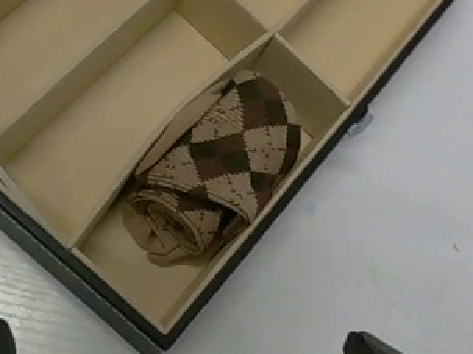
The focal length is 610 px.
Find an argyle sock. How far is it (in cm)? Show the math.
Position in the image: (211, 172)
Edge pixels: (140, 246), (290, 104)
Size in pixels = √((290 − 140)² + (246 − 104)²) = 207 px
Physical size ≈ 10.8 cm
Distance from the camera = focal length × physical size ÷ size in pixels = 610 × 10.8 ÷ 207 = 31.8 cm
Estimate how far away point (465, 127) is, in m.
0.416
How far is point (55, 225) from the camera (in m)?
0.318
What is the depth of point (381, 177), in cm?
38.9
